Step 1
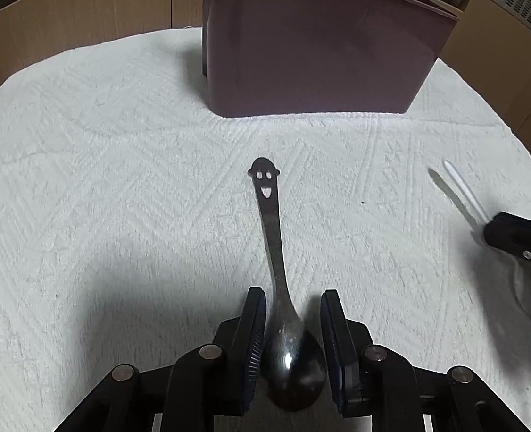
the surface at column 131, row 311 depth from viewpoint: 4.6 in.
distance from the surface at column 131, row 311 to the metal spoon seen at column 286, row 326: 2.8 in.
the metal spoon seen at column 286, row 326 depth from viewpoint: 4.7 in.
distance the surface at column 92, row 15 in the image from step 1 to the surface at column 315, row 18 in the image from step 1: 10.1 in.
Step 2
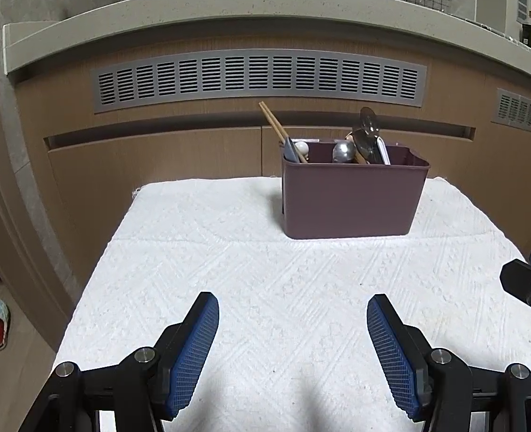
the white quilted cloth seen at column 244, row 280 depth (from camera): 12.2 in.
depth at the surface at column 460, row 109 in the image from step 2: 17.7 in.
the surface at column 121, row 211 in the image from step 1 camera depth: 5.6 in.
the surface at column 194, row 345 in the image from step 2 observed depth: 3.5 in.
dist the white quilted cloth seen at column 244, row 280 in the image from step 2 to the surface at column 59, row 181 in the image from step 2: 18.8 in.
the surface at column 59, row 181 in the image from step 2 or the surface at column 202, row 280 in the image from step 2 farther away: The surface at column 59, row 181 in the image from step 2.
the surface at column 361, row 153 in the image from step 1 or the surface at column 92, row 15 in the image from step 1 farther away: The surface at column 92, row 15 in the image from step 1.
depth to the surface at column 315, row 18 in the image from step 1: 5.5 in.
